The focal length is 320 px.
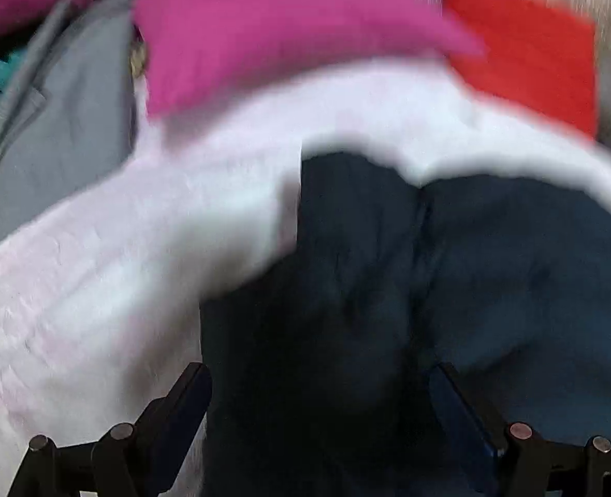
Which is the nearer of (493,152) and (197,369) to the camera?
(197,369)

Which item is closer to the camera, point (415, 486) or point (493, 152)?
point (415, 486)

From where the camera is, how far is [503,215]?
0.503 ft

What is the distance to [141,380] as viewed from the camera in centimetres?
16.5

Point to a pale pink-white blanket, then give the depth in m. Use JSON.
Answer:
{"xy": [85, 299], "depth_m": 0.201}

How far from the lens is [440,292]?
0.463 ft

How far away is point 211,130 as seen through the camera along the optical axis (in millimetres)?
350

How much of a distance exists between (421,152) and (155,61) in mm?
287

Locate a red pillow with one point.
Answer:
[531, 45]

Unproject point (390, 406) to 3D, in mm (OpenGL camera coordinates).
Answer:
(34, -63, -113)

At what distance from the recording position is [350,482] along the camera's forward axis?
0.307ft

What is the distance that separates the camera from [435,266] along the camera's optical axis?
149 mm

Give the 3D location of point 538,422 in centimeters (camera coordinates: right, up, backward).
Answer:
(9.1, -6.5, -8.5)

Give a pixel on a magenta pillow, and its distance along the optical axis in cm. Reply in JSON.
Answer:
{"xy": [277, 24], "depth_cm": 23.8}

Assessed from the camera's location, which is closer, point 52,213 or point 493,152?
point 52,213

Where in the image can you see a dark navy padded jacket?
(499, 299)

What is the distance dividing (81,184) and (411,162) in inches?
14.68

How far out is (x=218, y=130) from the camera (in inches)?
13.76

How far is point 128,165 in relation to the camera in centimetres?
33.4

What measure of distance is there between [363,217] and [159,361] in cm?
14.8

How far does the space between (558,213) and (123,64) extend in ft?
1.584
